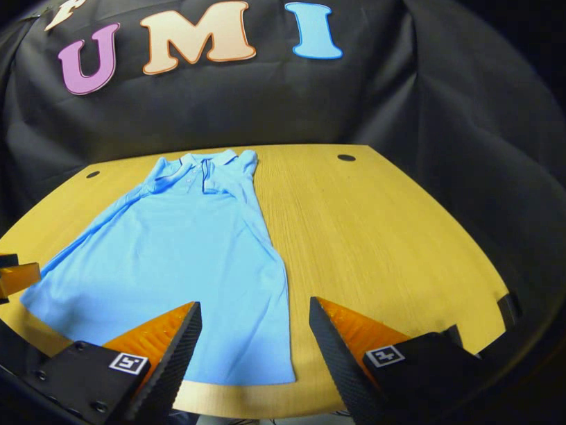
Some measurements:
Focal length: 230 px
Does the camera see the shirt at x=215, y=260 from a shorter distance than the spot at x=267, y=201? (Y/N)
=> Y
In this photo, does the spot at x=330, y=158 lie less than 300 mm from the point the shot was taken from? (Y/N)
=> N
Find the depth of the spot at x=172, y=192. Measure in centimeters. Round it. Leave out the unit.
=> 44
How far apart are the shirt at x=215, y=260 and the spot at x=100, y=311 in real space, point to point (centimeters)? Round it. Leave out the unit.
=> 19
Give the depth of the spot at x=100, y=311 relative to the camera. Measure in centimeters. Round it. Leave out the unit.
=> 18
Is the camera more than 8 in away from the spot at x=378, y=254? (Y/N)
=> Y
